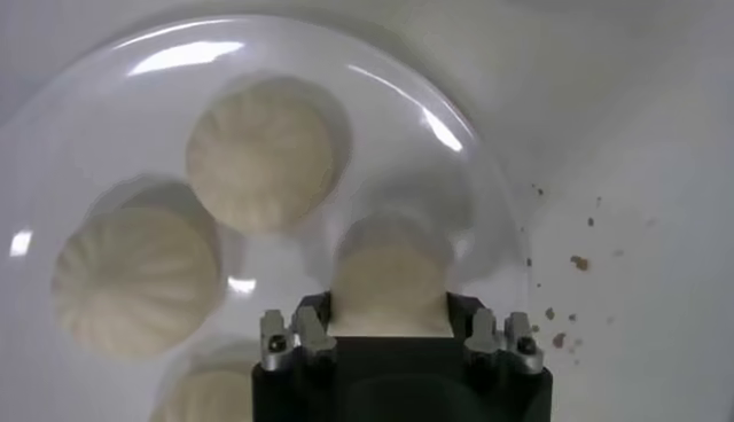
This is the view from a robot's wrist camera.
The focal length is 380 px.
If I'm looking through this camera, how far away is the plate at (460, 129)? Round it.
23 cm.
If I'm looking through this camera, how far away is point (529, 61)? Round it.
25 cm.
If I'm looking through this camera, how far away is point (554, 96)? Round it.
26 cm.
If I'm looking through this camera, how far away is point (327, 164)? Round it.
22 cm.
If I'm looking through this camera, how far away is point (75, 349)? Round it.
22 cm.
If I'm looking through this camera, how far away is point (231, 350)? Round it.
23 cm.
